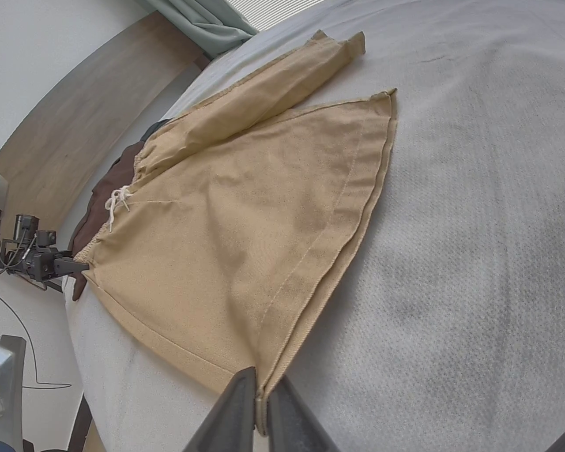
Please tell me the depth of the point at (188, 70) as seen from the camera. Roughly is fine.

It's 110 cm away.

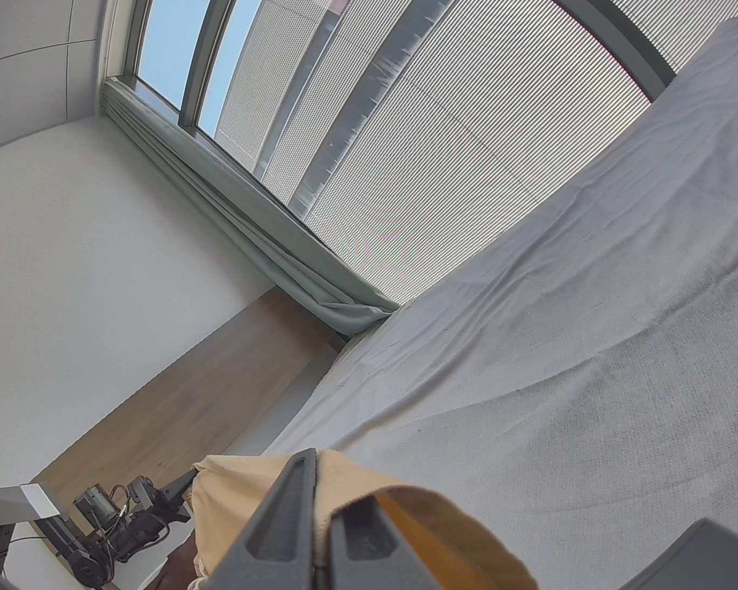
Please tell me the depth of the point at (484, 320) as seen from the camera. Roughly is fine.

It's 51 cm away.

